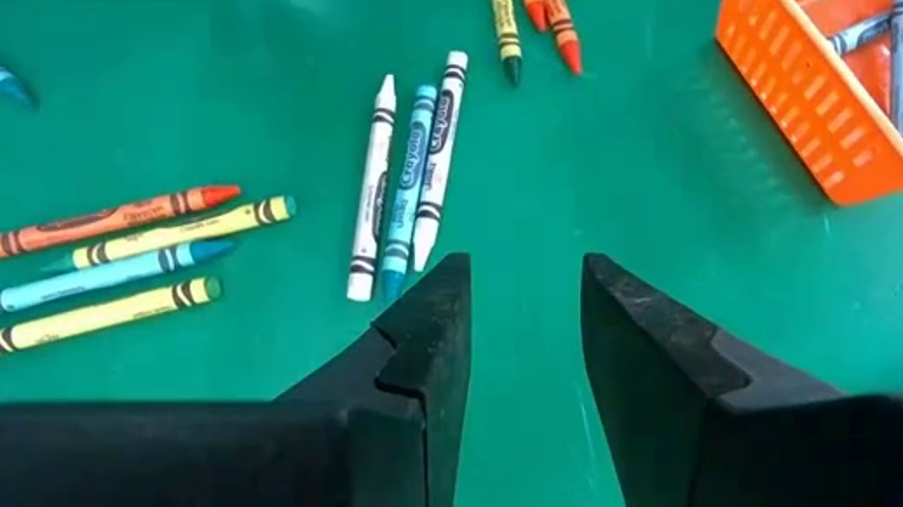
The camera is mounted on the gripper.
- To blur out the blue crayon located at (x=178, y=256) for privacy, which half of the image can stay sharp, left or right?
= right
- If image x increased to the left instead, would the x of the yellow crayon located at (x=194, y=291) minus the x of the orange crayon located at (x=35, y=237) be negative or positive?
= negative
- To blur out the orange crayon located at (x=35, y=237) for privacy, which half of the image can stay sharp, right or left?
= right
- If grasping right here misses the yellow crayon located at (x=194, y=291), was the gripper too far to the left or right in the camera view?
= right
